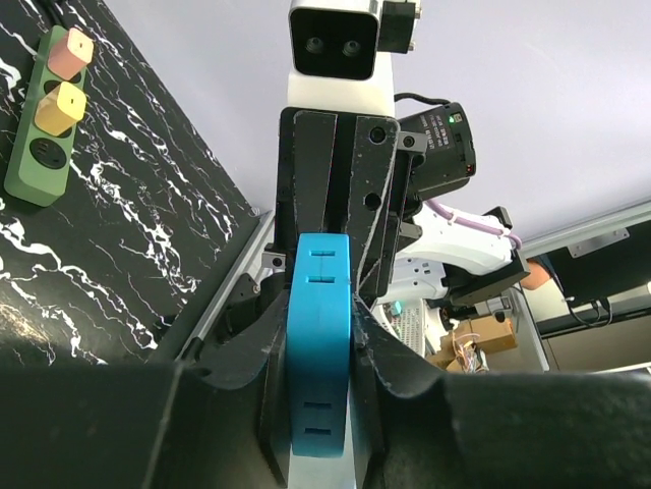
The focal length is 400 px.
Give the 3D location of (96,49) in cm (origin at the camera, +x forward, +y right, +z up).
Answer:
(58.5, -34.4, 29.6)

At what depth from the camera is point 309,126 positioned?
0.632 feet

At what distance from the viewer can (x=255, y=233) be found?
2.606ft

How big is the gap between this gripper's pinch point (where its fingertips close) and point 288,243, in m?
0.07

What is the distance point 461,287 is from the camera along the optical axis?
1.740ft

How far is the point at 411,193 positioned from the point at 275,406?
253mm

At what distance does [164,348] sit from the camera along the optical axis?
51.1 centimetres

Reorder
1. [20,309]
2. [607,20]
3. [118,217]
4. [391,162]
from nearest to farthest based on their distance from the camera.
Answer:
[391,162], [20,309], [118,217], [607,20]

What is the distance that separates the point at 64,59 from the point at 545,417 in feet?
1.92

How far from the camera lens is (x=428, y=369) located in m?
0.08

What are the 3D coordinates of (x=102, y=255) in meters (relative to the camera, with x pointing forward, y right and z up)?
(0.476, -0.272, -0.008)

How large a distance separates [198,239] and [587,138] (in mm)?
687

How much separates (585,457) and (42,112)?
53.5 centimetres

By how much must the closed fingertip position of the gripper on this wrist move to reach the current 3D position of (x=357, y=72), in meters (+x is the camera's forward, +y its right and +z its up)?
(0.051, 0.017, 0.108)

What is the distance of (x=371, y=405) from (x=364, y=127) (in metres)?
0.15

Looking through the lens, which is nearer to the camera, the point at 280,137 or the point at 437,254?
the point at 280,137

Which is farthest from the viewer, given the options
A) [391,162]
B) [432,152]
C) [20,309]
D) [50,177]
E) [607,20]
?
[607,20]

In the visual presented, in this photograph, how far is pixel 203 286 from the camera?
61.1cm

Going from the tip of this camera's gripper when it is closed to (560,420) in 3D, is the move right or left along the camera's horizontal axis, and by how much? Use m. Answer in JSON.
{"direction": "right", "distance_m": 0.021}

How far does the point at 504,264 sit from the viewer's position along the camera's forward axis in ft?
1.58

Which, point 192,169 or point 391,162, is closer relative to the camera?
point 391,162

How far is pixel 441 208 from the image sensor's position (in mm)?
411

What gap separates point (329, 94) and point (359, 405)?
16.3 centimetres

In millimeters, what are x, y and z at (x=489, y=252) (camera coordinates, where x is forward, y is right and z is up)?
(456, 188, -4)

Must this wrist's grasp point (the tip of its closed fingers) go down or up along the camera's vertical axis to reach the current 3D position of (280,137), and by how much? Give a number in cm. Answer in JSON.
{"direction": "up", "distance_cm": 7.5}

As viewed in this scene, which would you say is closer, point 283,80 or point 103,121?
point 103,121

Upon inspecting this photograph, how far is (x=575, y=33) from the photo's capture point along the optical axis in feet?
1.98
